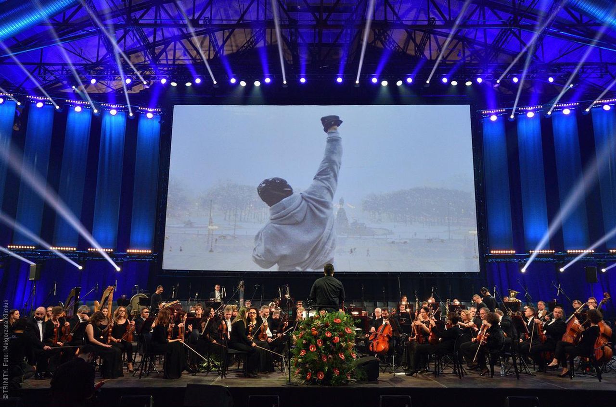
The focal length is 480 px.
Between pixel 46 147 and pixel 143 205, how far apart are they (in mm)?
3528

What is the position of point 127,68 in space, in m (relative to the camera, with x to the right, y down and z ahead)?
(-5.06, -3.77, 13.52)

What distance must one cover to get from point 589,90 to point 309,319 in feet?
41.4

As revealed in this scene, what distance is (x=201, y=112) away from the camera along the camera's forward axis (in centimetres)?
1432

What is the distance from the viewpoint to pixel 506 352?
8.27 metres

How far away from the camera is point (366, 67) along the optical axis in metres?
13.8

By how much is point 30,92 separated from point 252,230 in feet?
25.8

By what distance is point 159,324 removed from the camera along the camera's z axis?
780cm

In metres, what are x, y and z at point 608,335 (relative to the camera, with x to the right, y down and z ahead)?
(4.72, 2.07, 7.59)

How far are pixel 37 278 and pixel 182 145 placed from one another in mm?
5210

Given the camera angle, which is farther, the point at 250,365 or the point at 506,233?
the point at 506,233

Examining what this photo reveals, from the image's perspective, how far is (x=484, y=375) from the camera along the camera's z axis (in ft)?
26.3

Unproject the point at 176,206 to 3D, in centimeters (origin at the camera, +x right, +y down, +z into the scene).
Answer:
(-378, 10, 1388)

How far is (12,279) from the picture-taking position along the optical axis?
1409 centimetres

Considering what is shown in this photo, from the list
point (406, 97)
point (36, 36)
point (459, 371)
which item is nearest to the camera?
point (459, 371)

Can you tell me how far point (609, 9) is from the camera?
30.5ft

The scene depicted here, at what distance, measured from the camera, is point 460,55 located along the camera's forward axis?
15297 millimetres

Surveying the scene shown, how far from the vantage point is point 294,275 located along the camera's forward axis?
530 inches

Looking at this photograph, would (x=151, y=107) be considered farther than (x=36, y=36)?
Yes

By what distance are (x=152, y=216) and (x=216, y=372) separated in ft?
25.1

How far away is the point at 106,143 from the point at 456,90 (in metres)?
10.9

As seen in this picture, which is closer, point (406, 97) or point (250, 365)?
point (250, 365)

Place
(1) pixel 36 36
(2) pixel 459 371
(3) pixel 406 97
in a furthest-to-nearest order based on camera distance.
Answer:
(3) pixel 406 97 → (1) pixel 36 36 → (2) pixel 459 371
